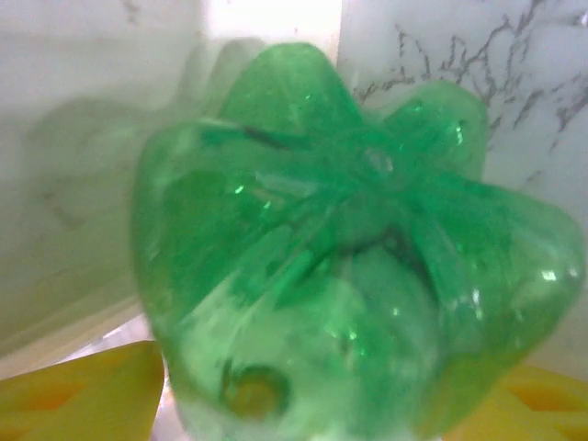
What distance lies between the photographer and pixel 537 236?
0.069m

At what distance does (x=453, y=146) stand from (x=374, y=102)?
0.078 feet

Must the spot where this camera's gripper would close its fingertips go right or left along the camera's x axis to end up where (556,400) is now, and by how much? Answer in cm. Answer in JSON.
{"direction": "right", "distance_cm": 5.0}

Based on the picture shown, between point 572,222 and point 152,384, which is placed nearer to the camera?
point 572,222

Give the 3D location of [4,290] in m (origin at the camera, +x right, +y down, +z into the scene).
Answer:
(-0.049, 0.011, 0.060)

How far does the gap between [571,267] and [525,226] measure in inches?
0.43

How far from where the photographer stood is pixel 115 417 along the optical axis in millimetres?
70

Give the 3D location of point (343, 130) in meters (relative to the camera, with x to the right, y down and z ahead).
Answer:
(0.011, -0.021, 0.080)

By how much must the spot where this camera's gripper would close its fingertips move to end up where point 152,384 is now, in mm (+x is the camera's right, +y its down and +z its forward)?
(-35, 4, -4)

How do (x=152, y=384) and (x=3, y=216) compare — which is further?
(x=152, y=384)

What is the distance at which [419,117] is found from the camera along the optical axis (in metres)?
0.076

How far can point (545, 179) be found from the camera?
0.067 meters

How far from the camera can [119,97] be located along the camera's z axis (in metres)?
0.060

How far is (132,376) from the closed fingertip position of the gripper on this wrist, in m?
0.039

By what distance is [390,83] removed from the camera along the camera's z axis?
8.3 centimetres

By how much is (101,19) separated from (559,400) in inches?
4.02

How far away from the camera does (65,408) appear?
0.199ft

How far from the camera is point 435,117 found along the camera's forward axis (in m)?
0.074

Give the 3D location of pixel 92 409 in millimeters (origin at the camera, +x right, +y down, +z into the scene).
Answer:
(-36, 33, 64)

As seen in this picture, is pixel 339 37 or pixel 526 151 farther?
pixel 339 37

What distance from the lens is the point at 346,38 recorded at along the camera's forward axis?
88mm
